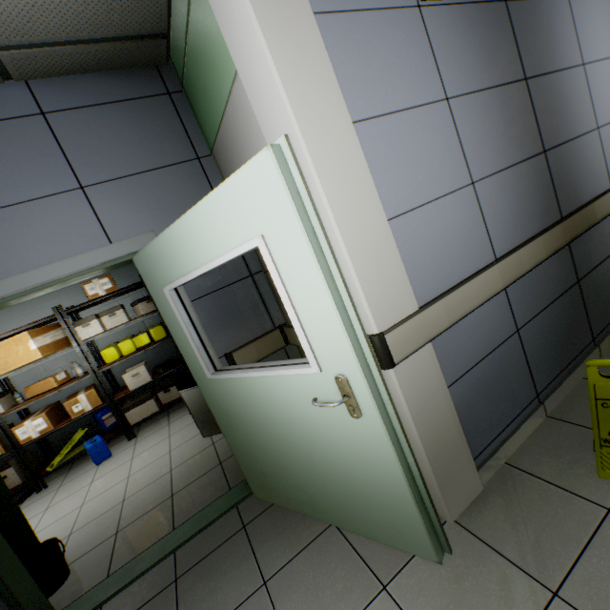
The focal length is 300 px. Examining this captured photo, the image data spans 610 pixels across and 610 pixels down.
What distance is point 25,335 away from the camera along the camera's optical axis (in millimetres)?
4098

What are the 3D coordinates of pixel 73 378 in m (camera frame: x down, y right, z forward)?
(1.16, -3.62, 4.78)

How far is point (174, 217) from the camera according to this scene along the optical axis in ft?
7.46

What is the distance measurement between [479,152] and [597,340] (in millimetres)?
1803

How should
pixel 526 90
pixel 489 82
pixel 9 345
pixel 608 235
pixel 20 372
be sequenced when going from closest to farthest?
pixel 489 82 → pixel 526 90 → pixel 608 235 → pixel 9 345 → pixel 20 372

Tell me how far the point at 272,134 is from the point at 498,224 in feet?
4.81

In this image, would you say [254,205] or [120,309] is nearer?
[254,205]

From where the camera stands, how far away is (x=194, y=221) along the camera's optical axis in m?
1.54

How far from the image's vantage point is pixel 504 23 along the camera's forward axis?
195 centimetres

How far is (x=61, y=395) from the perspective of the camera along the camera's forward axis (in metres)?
4.98

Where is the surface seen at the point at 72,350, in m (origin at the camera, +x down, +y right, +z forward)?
(0.75, -3.85, 5.05)

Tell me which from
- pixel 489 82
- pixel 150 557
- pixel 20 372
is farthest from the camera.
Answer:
pixel 20 372

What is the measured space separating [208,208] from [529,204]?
2.05 metres

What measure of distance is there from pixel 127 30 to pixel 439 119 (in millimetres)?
1964

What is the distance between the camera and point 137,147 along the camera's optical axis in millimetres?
2176

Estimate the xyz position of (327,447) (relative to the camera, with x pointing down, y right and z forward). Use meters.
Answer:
(0.76, 0.12, 1.62)

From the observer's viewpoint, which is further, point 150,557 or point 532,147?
point 150,557

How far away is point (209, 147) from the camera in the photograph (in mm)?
2354

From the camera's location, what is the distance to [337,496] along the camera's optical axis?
1.74m

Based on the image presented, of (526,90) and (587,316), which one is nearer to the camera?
(526,90)

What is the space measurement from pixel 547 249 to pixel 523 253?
0.27 m

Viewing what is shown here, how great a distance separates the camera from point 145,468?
12.0ft

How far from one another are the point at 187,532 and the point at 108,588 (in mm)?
570
